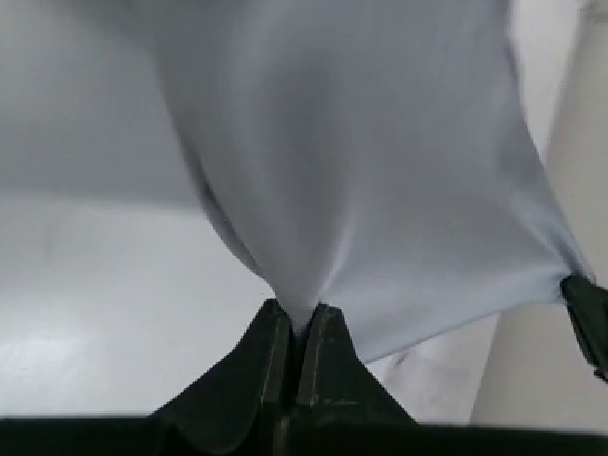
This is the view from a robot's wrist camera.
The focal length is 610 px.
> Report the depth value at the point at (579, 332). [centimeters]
approx. 48.4 cm
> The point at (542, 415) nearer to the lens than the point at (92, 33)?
no
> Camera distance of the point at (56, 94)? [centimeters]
approx. 24.8 cm
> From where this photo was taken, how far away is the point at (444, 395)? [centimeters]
approx. 76.0 cm
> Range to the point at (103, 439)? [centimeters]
approx. 3.4 cm
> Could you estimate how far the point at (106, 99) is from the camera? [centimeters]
approx. 26.6 cm
